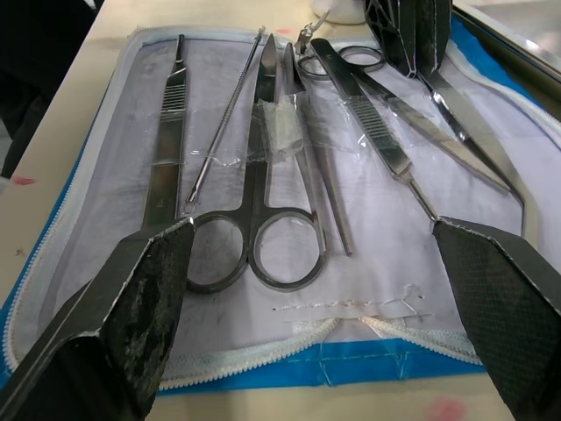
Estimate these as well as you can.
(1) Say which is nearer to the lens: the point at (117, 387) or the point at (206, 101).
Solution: point at (117, 387)
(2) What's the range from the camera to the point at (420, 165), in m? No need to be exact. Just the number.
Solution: 0.12
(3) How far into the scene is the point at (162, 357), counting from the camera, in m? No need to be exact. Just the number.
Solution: 0.07
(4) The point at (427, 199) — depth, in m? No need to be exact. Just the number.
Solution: 0.11
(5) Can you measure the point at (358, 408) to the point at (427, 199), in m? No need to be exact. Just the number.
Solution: 0.06
